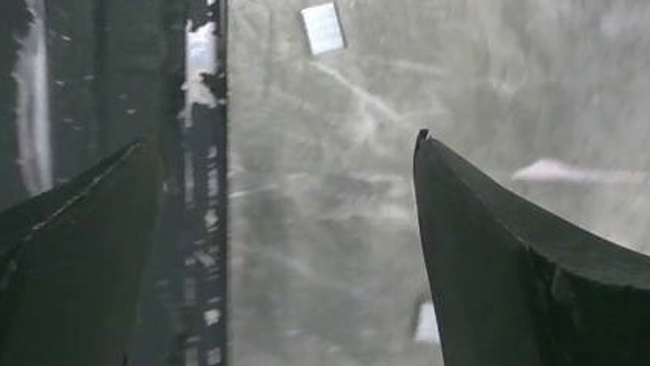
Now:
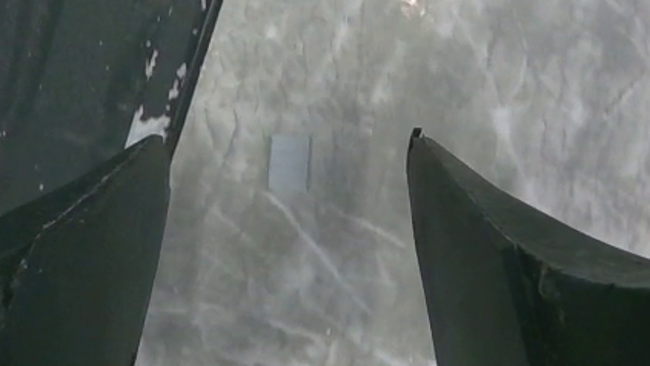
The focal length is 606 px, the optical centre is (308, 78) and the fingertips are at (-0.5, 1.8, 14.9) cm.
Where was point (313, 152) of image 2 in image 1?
[341, 15]
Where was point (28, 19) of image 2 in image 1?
out of view
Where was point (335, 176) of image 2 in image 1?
[366, 29]
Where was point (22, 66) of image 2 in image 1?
[88, 18]
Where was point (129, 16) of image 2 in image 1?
out of view
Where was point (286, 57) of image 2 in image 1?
out of view
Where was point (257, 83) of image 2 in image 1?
out of view
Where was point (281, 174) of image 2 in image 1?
[320, 40]
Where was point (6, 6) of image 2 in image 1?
out of view
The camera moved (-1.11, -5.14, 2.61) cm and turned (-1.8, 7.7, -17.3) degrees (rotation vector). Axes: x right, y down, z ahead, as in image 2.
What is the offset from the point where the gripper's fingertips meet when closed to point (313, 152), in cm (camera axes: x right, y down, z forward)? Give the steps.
In image 1: (341, 15)
Lens distortion: small
Corrected for the turn = (341, 15) rotated by (1.8, -7.7, 17.3) degrees = (281, -4)
Shift in y = -4 - 152 = -156 px
Pixels from centre = -4 - 78 = -82 px
Depth = (focal length * move down - pixels from centre * move ahead) / shift = (606 * (-5.14) - (-82) * 2.61) / (-156) = (-3114.84 - (-214.02)) / (-156) = -2900.82 / (-156) = 18.6 cm
Right of the camera = (x - centre x) * depth / focal length = (313 - 308) * 18.6 / 606 = 0.2 cm
Down from the camera = (y - centre y) * depth / focal length = (152 - 78) * 18.6 / 606 = 2.3 cm
From the fingertips = (right, down, depth) - fingertips = (0.2, 2.3, 18.6) - (-0.5, 1.8, 14.9) = (0.7, 0.5, 3.7) cm
Is that point where the fingertips would close? no
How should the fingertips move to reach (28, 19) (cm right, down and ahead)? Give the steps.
In image 1: out of view, so can't triangulate
Estimated depth ~ 17.3 cm
Right of the camera = (x - centre x) * depth / focal length = (28 - 308) * 17.3 / 606 = -8.0 cm
Down from the camera = (y - centre y) * depth / focal length = (19 - 78) * 17.3 / 606 = -1.7 cm
From the fingertips = (right, down, depth) - fingertips = (-8.0, -1.7, 17.3) - (-0.5, 1.8, 14.9) = (-7.5, -3.5, 2.4) cm
Is that point where the fingertips would close? no
